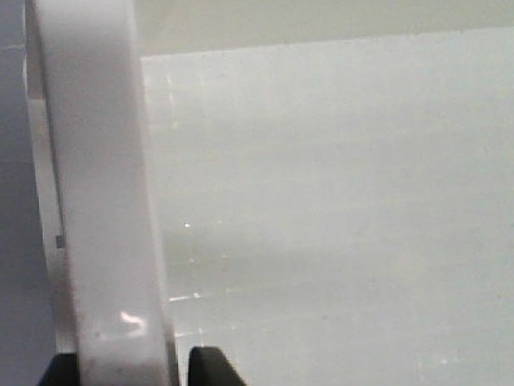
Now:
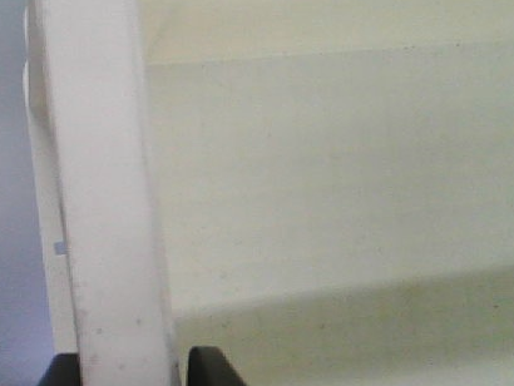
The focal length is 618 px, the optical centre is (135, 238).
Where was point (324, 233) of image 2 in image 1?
[324, 220]
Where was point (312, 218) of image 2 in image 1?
[313, 205]
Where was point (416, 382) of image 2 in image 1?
[416, 368]
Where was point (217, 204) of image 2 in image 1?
[217, 192]
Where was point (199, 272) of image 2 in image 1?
[199, 260]
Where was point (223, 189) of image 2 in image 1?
[223, 177]
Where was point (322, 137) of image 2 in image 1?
[324, 122]
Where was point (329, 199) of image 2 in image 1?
[330, 186]
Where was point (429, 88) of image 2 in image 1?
[432, 71]
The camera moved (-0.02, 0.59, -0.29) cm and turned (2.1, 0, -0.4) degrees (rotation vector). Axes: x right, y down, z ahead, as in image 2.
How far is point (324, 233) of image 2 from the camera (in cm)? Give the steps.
In image 1: (324, 220)
Lens distortion: small
With the camera's turn undone = (324, 220) rotated by (-2.1, 0, 0.4) degrees = (324, 244)
Parallax in y = 244 - 233 = 11 px
Pixels from centre = 244 - 238 = 6 px
Depth = (focal length * move down - pixels from centre * move ahead) / parallax = (618 * 0.59 - 6 * (-0.29)) / 11 = (364.62 - (-1.74)) / 11 = 366.36 / 11 = 33.3 cm
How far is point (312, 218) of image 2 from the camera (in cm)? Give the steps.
In image 1: (313, 205)
Lens distortion: small
With the camera's turn undone = (313, 205) rotated by (-2.1, 0, 0.4) degrees = (313, 229)
Parallax in y = 229 - 218 = 11 px
Pixels from centre = 229 - 238 = -9 px
Depth = (focal length * move down - pixels from centre * move ahead) / parallax = (618 * 0.59 - (-9) * (-0.29)) / 11 = (364.62 - 2.61) / 11 = 362.01 / 11 = 32.9 cm
